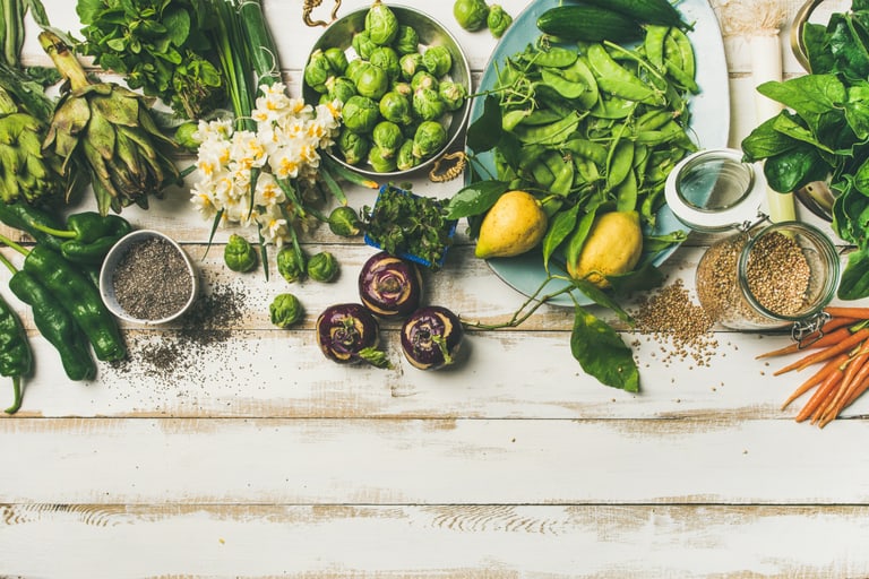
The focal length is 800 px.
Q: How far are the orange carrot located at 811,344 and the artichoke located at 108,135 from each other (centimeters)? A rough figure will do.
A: ~75 cm.
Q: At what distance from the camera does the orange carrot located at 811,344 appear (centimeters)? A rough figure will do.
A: ~84 cm.
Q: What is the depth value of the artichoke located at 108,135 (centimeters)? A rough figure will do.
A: ~78 cm.
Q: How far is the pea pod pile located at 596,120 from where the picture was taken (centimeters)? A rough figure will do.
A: ~80 cm.
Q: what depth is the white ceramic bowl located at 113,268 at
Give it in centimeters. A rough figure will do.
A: ~83 cm.
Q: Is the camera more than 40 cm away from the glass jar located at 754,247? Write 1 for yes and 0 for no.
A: 1
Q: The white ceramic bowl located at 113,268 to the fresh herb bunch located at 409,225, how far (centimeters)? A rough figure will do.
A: ~31 cm.
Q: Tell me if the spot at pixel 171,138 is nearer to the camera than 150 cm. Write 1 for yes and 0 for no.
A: 1
